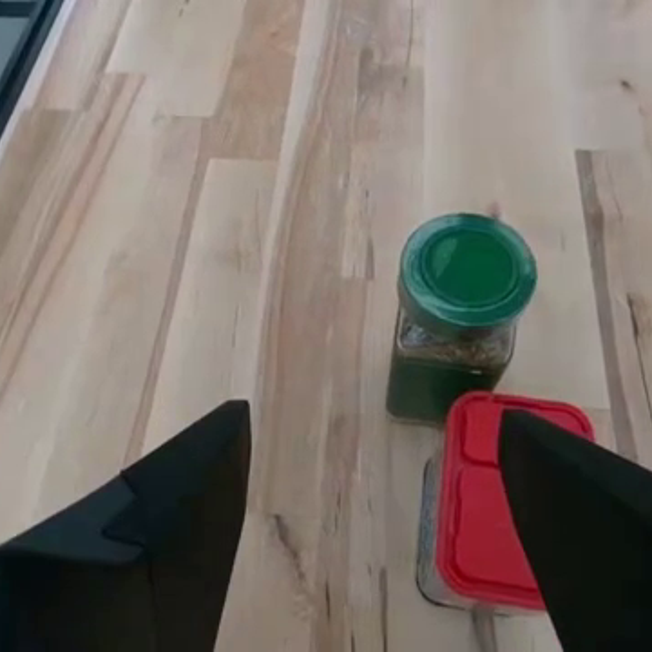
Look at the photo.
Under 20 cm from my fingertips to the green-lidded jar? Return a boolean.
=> true
